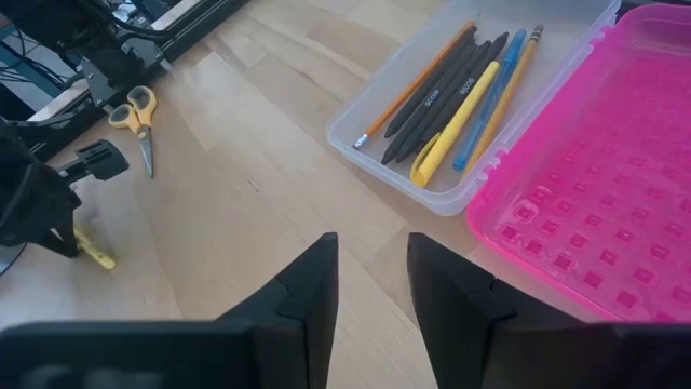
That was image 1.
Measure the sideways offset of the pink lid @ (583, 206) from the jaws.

140 millimetres right.

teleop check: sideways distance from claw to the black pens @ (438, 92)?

71 millimetres right.

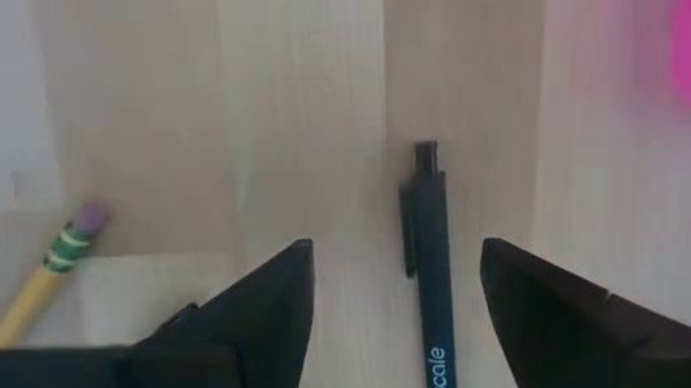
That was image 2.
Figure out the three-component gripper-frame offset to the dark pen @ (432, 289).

14 millimetres right / 21 millimetres down / 22 millimetres forward.

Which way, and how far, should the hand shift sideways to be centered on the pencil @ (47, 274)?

98 millimetres left.

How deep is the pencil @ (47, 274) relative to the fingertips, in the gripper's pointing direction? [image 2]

8 millimetres.

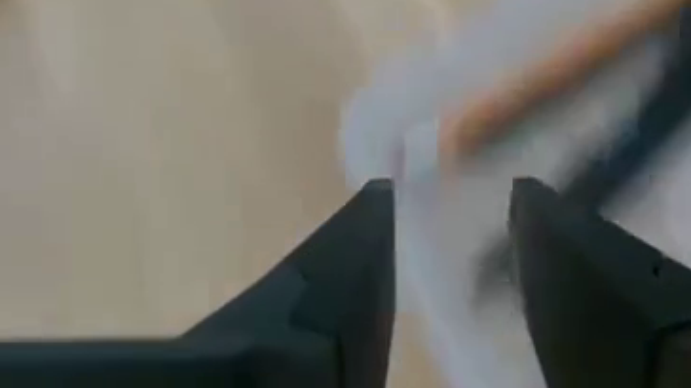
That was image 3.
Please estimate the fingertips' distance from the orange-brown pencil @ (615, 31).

155 millimetres.

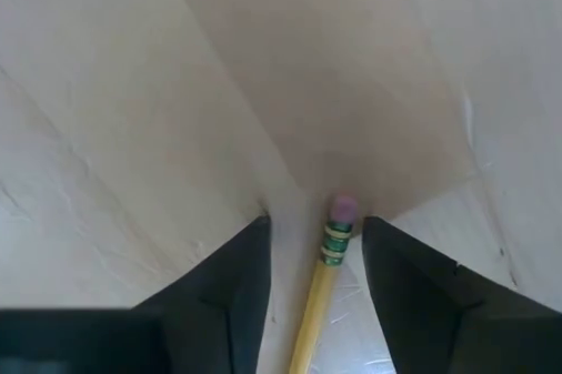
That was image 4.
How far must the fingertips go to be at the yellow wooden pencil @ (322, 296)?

19 millimetres.

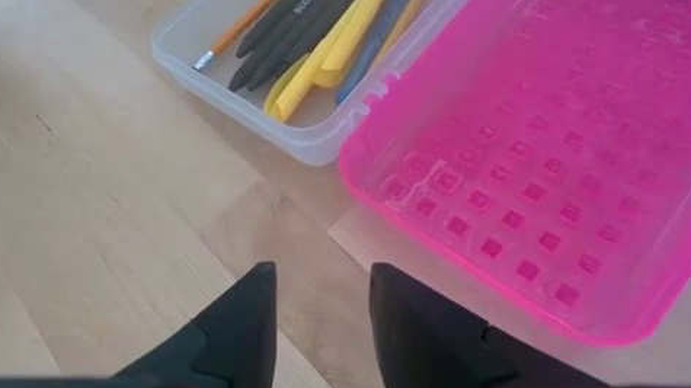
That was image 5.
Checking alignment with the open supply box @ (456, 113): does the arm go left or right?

Right.

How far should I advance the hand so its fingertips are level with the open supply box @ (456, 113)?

146 millimetres.

